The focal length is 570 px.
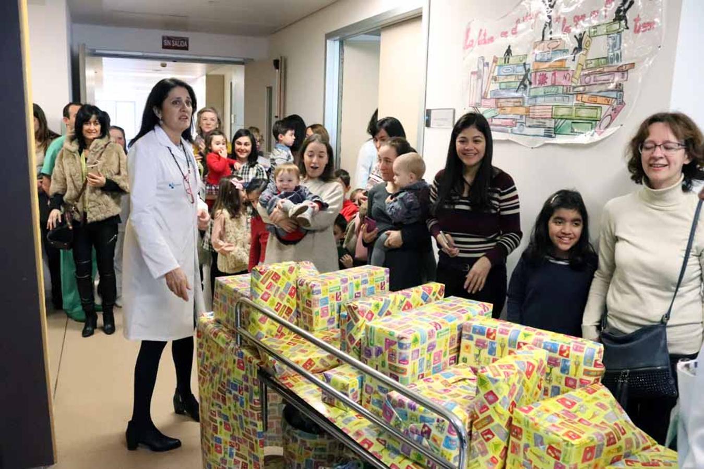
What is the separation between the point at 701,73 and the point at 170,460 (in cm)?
263

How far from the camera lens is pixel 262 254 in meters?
2.91

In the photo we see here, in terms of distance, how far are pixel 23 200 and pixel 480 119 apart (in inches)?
69.5

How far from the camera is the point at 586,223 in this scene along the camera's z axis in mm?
2240

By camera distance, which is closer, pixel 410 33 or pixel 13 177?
pixel 13 177

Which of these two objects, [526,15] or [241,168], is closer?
[526,15]

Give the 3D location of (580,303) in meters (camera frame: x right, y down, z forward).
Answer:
(0.86, 0.26, 2.15)

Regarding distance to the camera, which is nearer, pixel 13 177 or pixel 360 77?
pixel 13 177

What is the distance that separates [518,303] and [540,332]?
3.48ft

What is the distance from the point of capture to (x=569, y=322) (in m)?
2.15

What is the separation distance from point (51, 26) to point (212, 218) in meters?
2.96

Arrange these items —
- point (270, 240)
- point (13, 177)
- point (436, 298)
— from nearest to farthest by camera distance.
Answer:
point (436, 298) → point (13, 177) → point (270, 240)

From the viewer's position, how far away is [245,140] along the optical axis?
4340 millimetres

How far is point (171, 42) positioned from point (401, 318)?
6764 mm

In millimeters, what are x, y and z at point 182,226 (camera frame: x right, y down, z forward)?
(-683, -30, 2307)

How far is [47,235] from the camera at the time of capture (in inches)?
145

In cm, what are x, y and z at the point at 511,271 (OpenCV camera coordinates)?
(86, 20, 309)

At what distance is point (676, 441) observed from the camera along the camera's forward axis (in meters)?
1.22

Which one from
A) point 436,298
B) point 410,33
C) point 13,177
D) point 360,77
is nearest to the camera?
point 436,298

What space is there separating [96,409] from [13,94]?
1.59m

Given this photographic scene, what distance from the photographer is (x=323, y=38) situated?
216 inches

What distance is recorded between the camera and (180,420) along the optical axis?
273 cm

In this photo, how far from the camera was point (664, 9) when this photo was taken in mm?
2176
